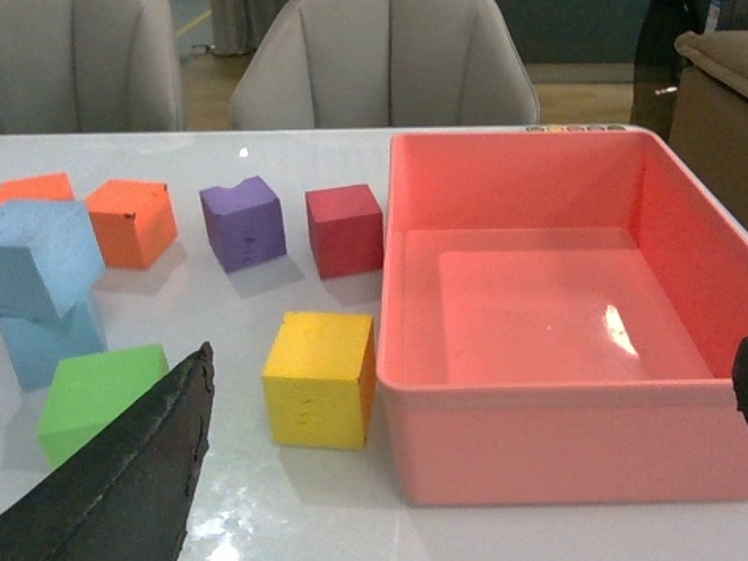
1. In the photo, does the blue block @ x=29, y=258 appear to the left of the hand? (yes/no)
Yes
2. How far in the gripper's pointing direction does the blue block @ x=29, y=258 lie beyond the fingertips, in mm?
247 millimetres
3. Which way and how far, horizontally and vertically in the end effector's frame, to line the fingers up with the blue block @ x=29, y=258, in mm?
Left: 238 millimetres; down: 147 millimetres
